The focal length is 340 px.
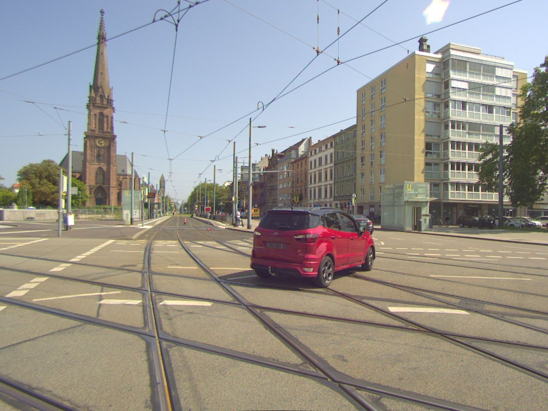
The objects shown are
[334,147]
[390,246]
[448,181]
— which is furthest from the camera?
[334,147]

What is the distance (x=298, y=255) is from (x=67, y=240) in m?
13.7

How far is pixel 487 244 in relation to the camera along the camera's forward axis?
15.5 metres

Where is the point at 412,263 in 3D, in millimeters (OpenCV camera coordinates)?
(4108, 1637, 9874)

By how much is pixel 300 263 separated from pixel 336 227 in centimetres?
261

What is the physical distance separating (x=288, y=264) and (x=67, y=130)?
25311 millimetres

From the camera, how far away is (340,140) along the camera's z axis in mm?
66023

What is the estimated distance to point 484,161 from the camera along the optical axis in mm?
37983

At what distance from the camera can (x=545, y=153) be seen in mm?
38353

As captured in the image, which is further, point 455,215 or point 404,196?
point 455,215

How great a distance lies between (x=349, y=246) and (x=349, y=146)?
188 ft

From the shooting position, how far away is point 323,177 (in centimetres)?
7393

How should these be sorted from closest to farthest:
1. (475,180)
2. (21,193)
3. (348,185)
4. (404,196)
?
(404,196) → (475,180) → (348,185) → (21,193)

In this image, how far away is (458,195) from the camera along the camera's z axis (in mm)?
45930

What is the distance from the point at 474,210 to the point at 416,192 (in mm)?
24842

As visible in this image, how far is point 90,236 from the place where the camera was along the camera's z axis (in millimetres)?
18346

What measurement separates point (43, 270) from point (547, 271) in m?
12.9

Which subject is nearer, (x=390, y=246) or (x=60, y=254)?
(x=60, y=254)

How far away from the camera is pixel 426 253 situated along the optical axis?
12299mm

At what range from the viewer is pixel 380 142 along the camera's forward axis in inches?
2103

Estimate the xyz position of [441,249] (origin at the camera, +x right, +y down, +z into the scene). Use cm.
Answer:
(665, 168, 1320)

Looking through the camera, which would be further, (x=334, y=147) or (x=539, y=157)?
(x=334, y=147)

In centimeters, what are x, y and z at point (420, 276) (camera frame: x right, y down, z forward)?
(350, 161, 795)
